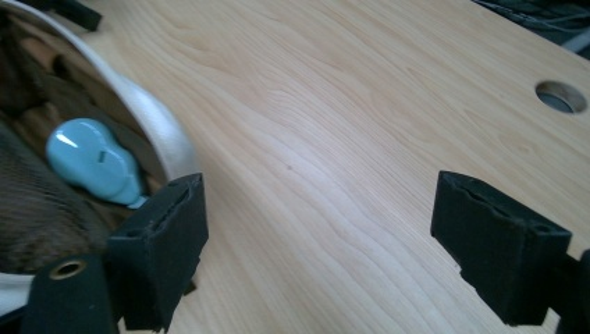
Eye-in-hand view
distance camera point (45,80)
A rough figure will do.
around 9 inches
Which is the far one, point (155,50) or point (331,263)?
point (155,50)
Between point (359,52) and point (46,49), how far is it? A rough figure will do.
around 11 inches
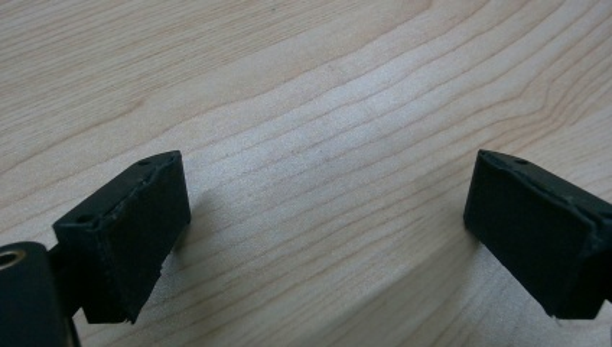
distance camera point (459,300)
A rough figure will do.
around 4 inches
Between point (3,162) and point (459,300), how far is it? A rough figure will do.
around 6 inches
